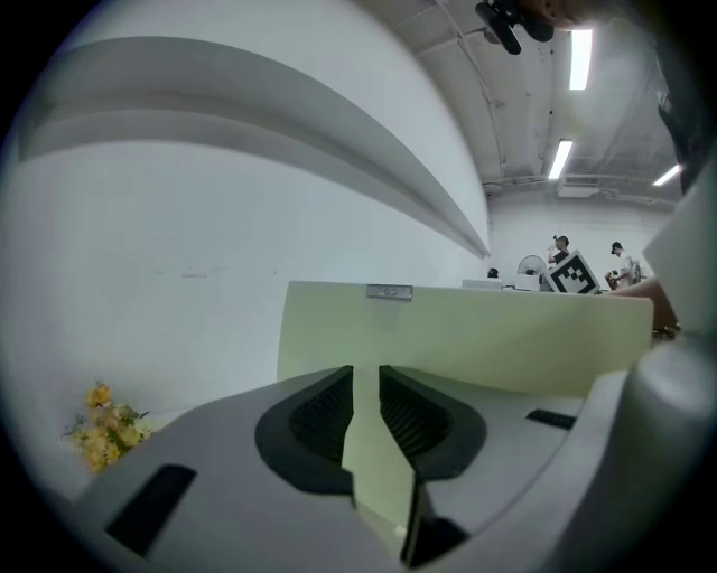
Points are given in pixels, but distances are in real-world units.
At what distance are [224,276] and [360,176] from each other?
0.535m

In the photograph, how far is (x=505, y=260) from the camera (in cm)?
337.1

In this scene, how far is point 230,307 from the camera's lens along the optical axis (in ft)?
1.005

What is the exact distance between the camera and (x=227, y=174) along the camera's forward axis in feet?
0.894

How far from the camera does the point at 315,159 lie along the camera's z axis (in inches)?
16.52

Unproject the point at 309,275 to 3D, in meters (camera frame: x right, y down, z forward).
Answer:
(-0.138, -0.027, 0.442)

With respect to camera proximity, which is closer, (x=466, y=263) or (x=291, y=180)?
(x=291, y=180)

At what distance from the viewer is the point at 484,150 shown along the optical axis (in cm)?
198.5

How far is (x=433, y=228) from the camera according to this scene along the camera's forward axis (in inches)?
40.73

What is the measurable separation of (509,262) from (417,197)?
408.9 centimetres

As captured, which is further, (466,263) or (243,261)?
(466,263)

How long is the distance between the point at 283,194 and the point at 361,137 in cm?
31.9

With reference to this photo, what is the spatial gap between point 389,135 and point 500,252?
4.507 meters

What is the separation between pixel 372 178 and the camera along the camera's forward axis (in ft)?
1.959

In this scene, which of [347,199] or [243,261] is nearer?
[243,261]

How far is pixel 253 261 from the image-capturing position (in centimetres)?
33.8

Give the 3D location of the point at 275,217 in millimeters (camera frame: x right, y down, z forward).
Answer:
(-206, -164, 364)
